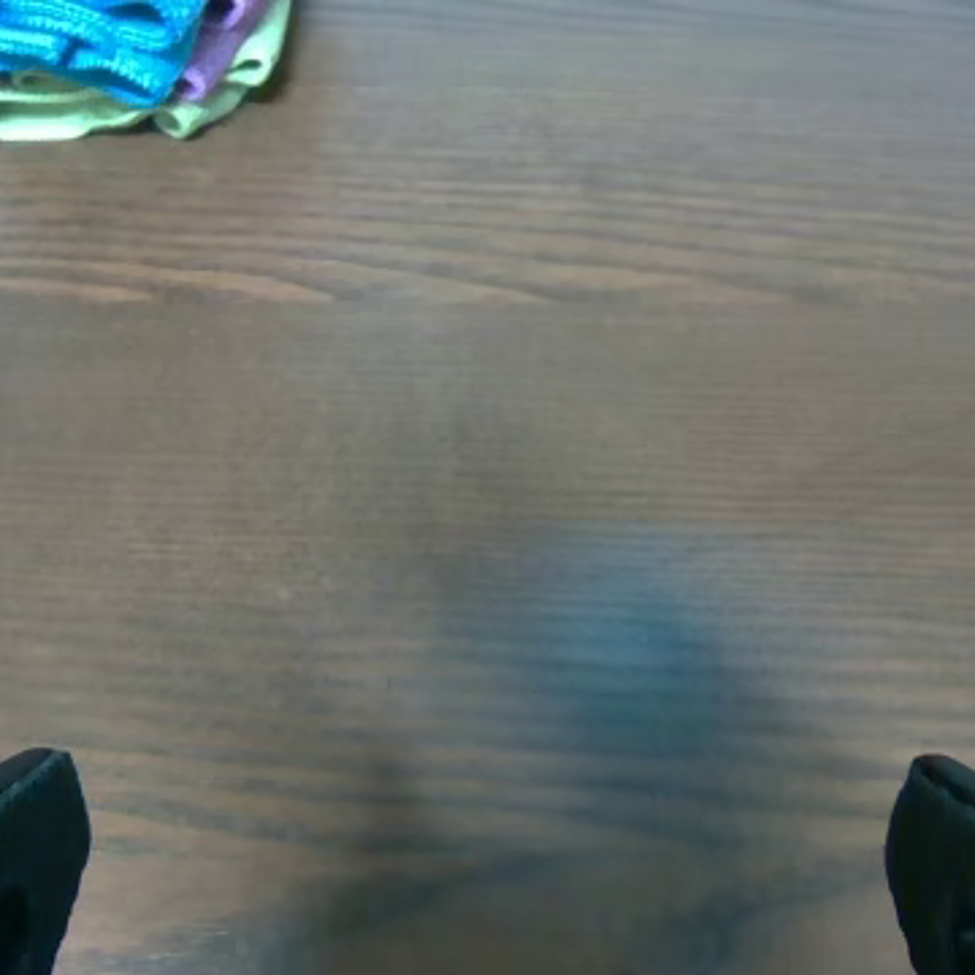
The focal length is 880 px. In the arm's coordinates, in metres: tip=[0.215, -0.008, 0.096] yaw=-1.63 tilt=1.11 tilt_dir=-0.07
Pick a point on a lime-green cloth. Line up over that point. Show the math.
Lime-green cloth: at (31, 106)
Spot straight below the gripper: (458, 972)
Error right in the picture: about -0.176 m
Error up in the picture: about 0.296 m
Picture right, in the arm's axes = (cos(yaw), sin(yaw)) = (cos(-1.63), sin(-1.63)) = (-0.059, -0.998)
Picture up, in the arm's axes = (-sin(yaw), cos(yaw)) = (0.998, -0.059)
Move = error right * picture right + error up * picture up = -0.176 * (-0.059, -0.998) + 0.296 * (0.998, -0.059) = (0.306, 0.158) m
Target = tip + move = (0.215, -0.008) + (0.306, 0.158) = (0.521, 0.150) m
Length of the move = sqrt(0.306^2 + 0.158^2) = 0.344 m
Lined up to begin with (within 0.02 m)? 0.344 >= 0.02, so no
